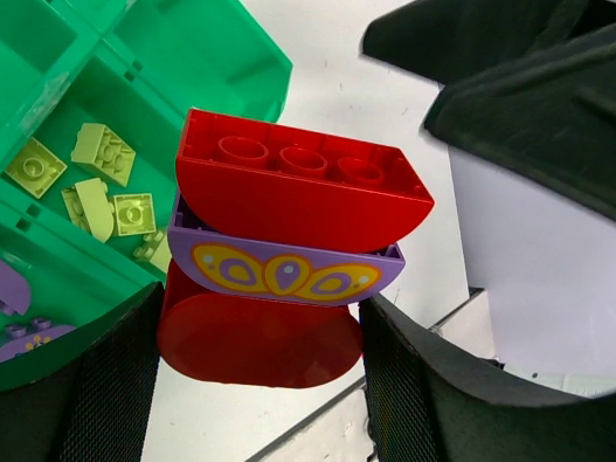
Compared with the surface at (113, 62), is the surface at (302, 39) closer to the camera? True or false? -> false
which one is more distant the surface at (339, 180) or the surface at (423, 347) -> For the surface at (339, 180) versus the surface at (423, 347), the deeper object is the surface at (339, 180).
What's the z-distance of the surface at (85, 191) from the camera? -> Measured from the camera, the surface at (85, 191) is 31.9 cm away.
